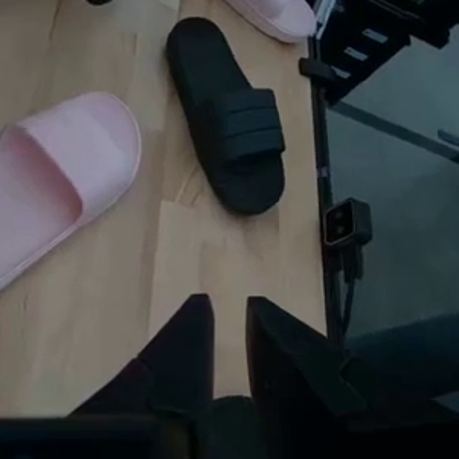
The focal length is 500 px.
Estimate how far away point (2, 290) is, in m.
0.395
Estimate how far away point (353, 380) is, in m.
0.067
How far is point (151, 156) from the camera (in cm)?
50.8
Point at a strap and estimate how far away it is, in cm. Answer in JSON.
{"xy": [244, 116], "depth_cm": 51.1}
